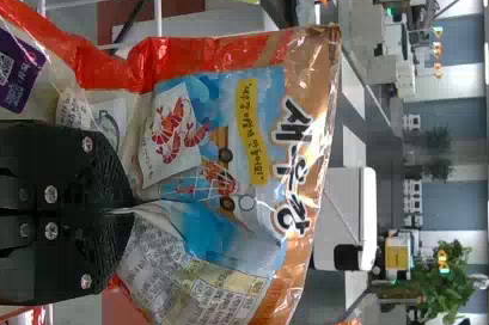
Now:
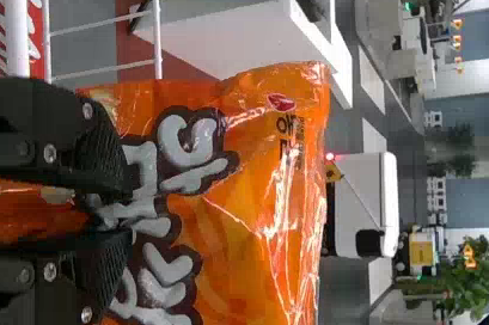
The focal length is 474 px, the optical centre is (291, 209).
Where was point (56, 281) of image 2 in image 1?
on the gripper
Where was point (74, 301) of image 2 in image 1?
on the gripper
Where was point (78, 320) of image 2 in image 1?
on the gripper
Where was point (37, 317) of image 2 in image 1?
on the gripper
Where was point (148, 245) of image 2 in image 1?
out of view
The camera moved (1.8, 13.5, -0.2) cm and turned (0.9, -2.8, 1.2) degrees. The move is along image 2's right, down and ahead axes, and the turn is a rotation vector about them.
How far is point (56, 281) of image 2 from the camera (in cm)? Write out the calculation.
Match in image 1: it moves with the camera, so can't triangulate
Depth ≈ 13.3 cm
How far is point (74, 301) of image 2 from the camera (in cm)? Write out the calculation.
Match in image 1: it moves with the camera, so can't triangulate
Depth ≈ 14.1 cm
